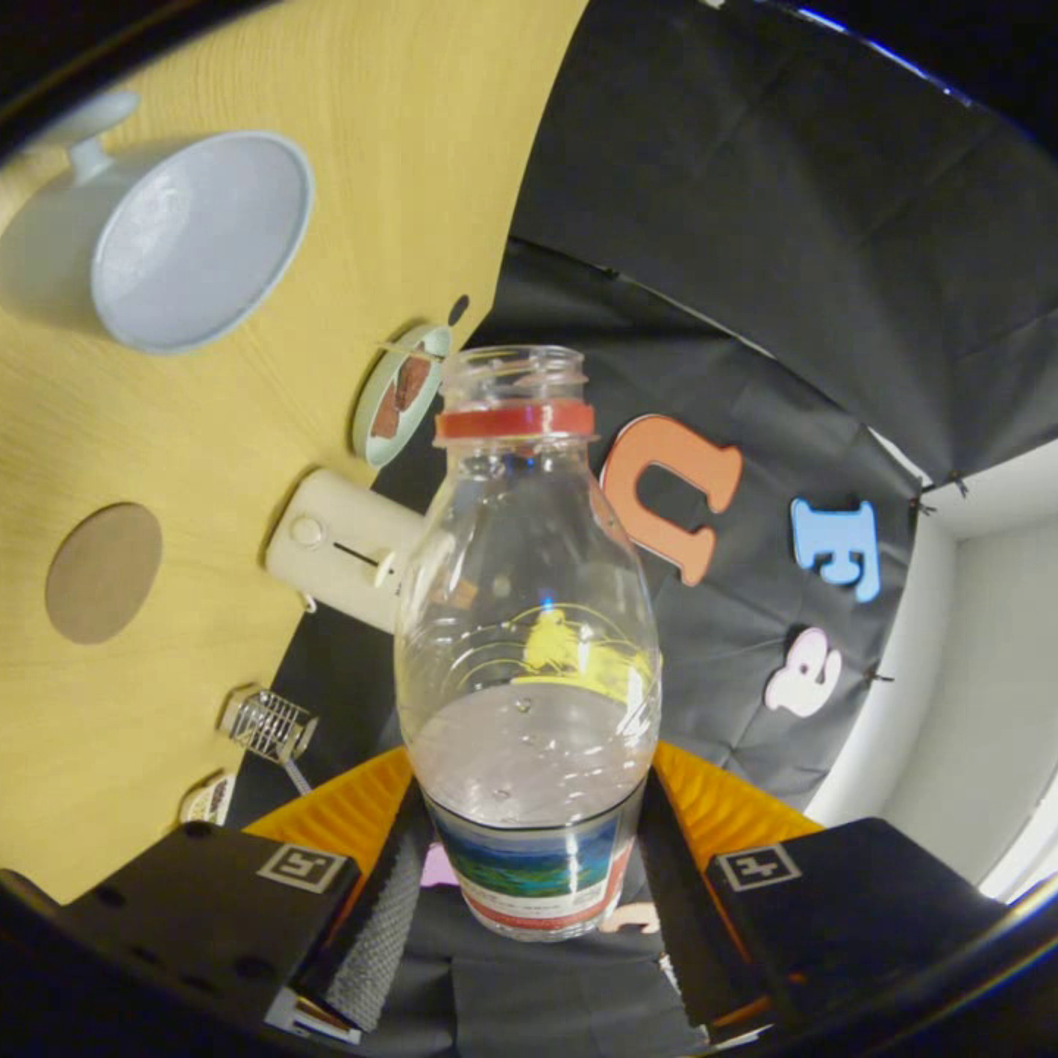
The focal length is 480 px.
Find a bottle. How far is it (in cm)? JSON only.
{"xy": [528, 632], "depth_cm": 8.8}
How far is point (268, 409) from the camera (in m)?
0.339
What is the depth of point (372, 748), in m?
0.724
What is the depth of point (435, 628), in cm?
9.2
